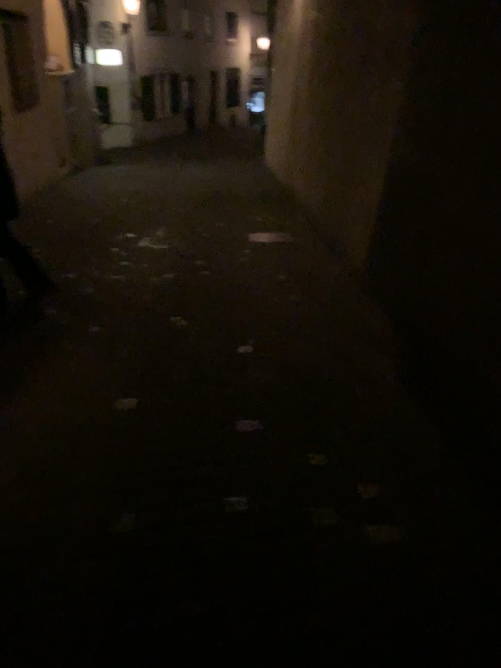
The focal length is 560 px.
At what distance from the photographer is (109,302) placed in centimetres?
420

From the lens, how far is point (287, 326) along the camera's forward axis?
12.2 ft

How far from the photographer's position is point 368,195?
4.11 meters

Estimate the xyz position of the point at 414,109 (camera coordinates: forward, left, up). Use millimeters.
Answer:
(3023, -901, 1182)

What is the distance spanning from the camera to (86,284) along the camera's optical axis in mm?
4617

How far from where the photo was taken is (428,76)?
278 centimetres

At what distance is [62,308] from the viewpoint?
403cm

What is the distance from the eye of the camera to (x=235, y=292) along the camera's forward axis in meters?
4.44

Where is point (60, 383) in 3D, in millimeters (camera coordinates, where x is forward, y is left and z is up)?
(2930, 1000, -300)

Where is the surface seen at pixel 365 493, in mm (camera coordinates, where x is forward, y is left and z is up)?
(2051, -428, -615)

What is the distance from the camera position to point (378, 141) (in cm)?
398

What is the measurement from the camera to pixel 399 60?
3496 millimetres

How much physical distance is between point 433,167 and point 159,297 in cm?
243

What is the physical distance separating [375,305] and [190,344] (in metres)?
1.35
